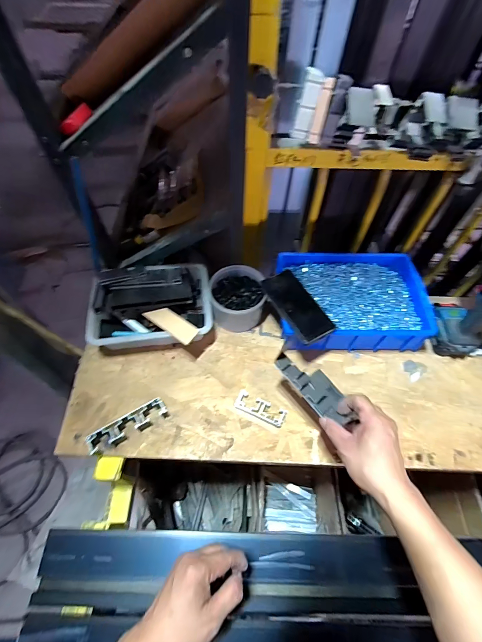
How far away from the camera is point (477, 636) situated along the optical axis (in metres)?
0.29

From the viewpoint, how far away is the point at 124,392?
0.61m

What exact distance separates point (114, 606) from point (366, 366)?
579 mm

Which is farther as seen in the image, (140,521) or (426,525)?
(140,521)

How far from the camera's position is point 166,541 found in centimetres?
49.1

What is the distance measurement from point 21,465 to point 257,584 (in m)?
1.35

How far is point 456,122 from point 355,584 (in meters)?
0.74

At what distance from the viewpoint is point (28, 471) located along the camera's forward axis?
136.3 cm

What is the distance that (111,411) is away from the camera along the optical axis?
592 millimetres

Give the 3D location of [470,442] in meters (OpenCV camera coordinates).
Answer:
(0.417, 0.221, 0.579)

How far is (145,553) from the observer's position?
1.594 feet

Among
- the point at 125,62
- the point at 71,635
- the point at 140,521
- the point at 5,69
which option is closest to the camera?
the point at 5,69

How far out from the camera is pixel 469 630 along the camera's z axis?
0.30 m

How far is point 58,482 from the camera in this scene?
54.21 inches

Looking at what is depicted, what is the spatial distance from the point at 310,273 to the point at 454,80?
52.1 cm

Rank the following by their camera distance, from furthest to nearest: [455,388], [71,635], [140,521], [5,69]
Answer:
[140,521], [455,388], [71,635], [5,69]

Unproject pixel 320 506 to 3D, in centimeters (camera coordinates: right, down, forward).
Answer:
(24.3, 56.3, 96.8)

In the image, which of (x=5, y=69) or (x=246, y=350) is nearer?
(x=5, y=69)

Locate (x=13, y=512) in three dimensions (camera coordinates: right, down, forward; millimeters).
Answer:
(-932, 784, 1306)

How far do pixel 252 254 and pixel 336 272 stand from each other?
246 mm

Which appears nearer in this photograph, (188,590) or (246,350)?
(188,590)

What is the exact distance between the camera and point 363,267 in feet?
2.33

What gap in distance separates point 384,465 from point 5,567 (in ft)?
5.18
